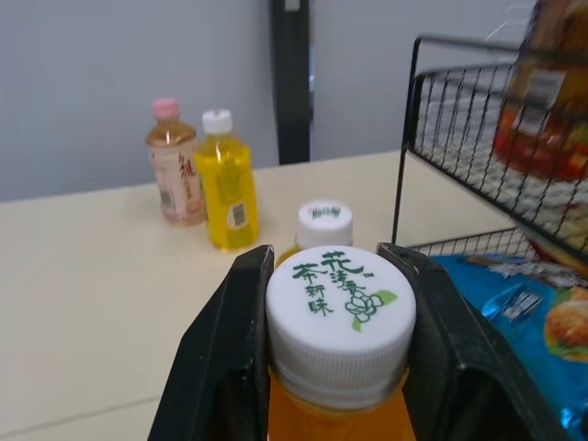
Question: Please tell me the depth of the spot at (396, 378) as seen from the camera. Answer in meters. Format: JSON
Answer: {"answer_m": 0.07}

Question: What's the depth of the spot at (203, 182) in this frame? Answer in meters. Format: JSON
Answer: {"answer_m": 0.37}

Question: Tell me the distance between the spot at (396, 378) and the spot at (203, 182). Answer in meters. Format: JSON
Answer: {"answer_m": 0.33}

Question: How far would I have to move to get from the spot at (516, 372) to the spot at (260, 397) in a straight line? Answer in meters. Format: JSON
Answer: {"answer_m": 0.04}

Question: Check whether the distance from the camera to the spot at (516, 372) exceeds 0.03m. Format: JSON
Answer: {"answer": true}

Question: Give the depth of the spot at (260, 397) relative to the camera. Answer in meters. Format: JSON
Answer: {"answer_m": 0.06}

Question: What distance separates the spot at (310, 145) from the camera? Answer in meters. Format: JSON
Answer: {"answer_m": 0.78}

